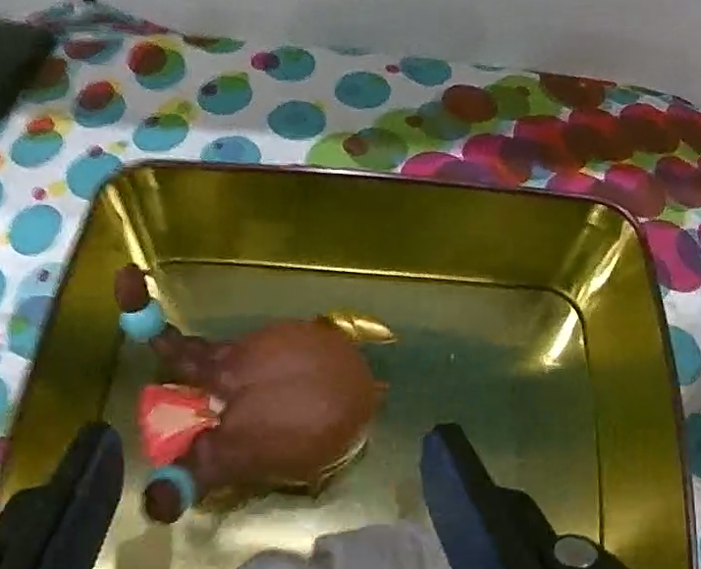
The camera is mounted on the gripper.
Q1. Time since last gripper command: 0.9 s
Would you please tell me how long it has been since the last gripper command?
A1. It has been 0.9 s since the last gripper command.

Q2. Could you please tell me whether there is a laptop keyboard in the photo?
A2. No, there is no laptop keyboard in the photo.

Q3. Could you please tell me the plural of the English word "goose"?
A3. The plural is "geese".

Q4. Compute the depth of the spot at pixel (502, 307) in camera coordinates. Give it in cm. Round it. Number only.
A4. 20

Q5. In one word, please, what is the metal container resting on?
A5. Cloth

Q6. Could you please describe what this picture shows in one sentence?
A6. A brown object resembling a roast turkey sits in a shiny gold pan on a colourful dotted cloth, with two dark gripper fingers in the foreground.

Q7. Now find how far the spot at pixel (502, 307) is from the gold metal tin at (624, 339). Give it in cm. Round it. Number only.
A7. 5

